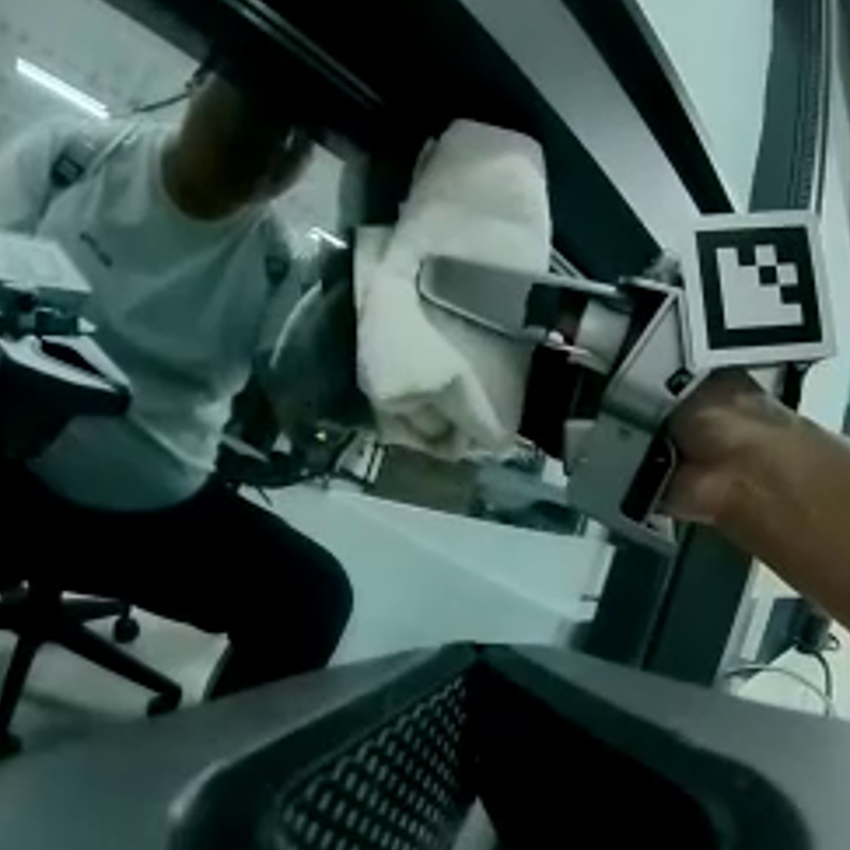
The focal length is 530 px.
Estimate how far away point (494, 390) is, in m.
0.265
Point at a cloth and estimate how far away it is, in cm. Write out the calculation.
Pixel: (442, 379)
Edges: (417, 445), (475, 125)
Apparent size = √((475 − 417)² + (445 − 125)²) = 325 px
True size ≈ 16.9 cm
Distance = focal length × true size / apparent size = 530 × 16.9 / 325 = 27.6 cm
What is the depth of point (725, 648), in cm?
60.1
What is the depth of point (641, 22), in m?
0.261
